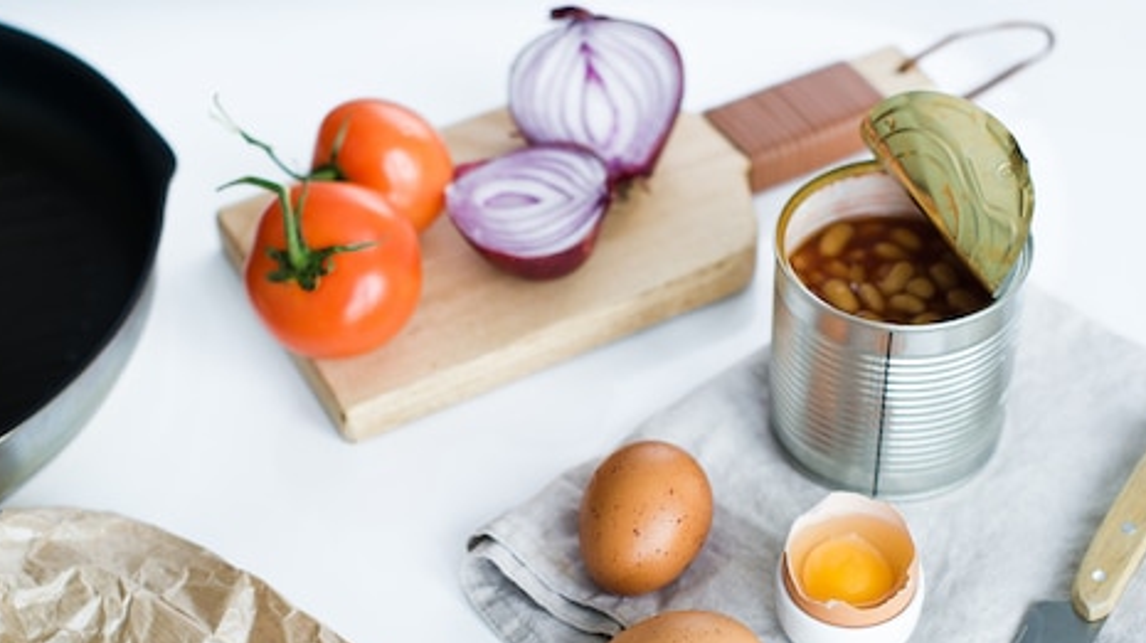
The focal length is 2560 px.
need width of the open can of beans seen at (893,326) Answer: About 78 millimeters across.
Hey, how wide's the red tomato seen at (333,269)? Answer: That'd be about 62 millimeters.
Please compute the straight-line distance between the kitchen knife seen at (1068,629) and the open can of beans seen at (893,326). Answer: roughly 114 millimeters
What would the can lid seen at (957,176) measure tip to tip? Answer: I'd guess 64 millimeters.
